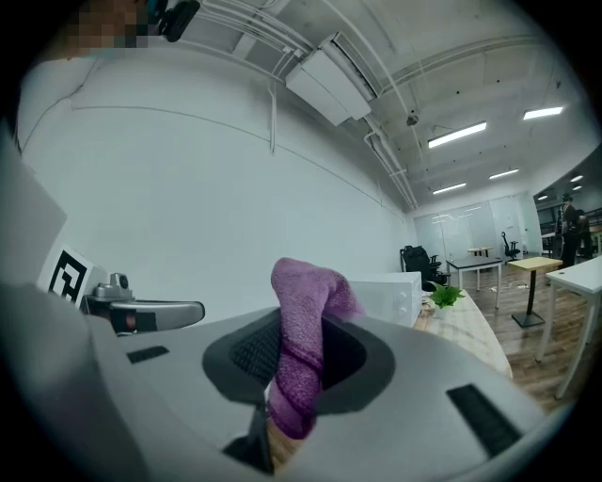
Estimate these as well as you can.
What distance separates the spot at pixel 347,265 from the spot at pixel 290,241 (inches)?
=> 31.5 inches
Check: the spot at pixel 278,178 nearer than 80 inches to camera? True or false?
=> true
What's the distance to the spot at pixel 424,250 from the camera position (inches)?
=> 82.7 inches
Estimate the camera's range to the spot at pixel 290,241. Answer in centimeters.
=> 103.2 centimeters
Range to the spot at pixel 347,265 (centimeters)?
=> 149.5 centimeters
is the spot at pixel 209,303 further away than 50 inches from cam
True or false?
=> false
